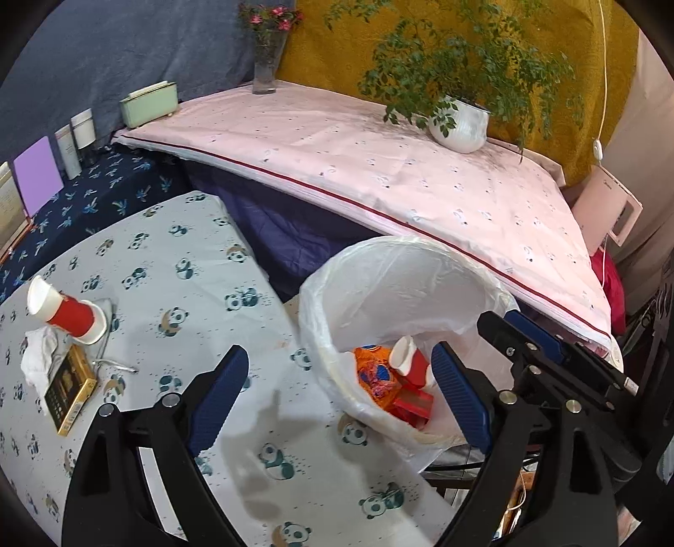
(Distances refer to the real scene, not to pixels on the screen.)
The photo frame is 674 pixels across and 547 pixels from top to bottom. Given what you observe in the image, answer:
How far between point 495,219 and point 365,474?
1.315 ft

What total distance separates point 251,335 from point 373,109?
0.826m

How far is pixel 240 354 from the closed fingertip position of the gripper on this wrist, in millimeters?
50

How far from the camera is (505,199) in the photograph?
434mm

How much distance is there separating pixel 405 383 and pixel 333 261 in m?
0.238

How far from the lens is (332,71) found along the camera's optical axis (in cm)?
80.9

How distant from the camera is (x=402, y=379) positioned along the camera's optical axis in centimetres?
37.5

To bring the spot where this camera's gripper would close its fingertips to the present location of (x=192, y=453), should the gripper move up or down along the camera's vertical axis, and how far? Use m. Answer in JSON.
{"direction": "down", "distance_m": 0.020}

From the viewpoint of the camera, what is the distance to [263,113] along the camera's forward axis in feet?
1.976

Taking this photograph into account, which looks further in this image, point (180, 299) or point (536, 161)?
point (536, 161)

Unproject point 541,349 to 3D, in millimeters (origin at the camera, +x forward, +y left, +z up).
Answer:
(110, -116, -43)

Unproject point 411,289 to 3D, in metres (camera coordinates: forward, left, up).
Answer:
(0.379, -0.110, -0.024)

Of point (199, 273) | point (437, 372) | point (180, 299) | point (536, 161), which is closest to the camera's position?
point (437, 372)

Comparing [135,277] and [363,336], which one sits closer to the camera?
[135,277]

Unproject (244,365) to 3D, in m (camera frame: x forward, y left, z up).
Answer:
(0.110, 0.043, -0.043)

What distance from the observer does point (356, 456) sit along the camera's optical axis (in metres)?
0.167

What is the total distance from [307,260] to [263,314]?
47.7 centimetres

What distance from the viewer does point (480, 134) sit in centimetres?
51.5

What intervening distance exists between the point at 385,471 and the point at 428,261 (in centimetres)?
26.4

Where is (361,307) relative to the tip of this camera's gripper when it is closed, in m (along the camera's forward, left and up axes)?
(0.263, -0.036, -0.018)

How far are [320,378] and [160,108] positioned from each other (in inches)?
35.27

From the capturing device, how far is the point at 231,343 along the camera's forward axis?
0.219 m

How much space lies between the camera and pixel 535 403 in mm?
75

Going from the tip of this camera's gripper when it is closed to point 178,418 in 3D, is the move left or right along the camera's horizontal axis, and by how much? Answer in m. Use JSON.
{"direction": "left", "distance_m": 0.051}

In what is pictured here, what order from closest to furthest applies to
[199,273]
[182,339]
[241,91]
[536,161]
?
1. [182,339]
2. [199,273]
3. [536,161]
4. [241,91]

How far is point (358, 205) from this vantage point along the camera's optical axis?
34.4 cm
